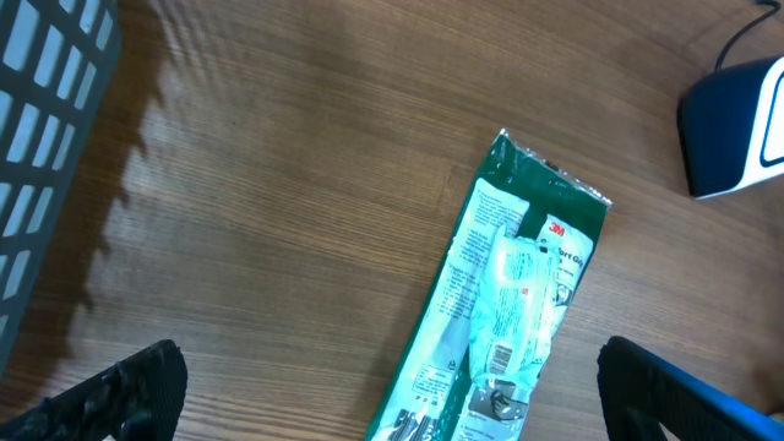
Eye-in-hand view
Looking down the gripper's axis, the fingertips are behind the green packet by 24 cm.
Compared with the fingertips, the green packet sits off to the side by 12 cm to the right.
